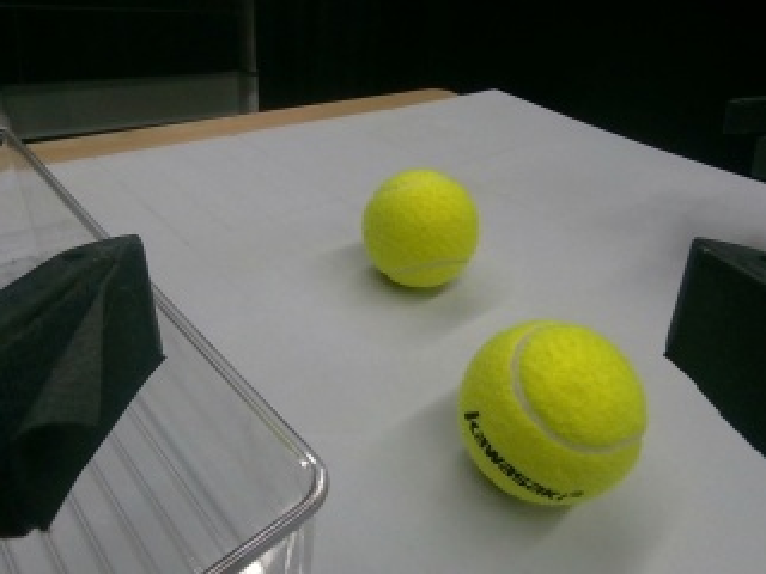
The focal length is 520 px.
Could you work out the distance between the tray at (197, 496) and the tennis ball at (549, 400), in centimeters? ~12.6cm
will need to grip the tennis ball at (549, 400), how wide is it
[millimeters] Around 62mm across.
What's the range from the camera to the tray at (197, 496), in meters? 0.183m, roughly.
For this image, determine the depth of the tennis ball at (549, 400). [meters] 0.163m from the camera.
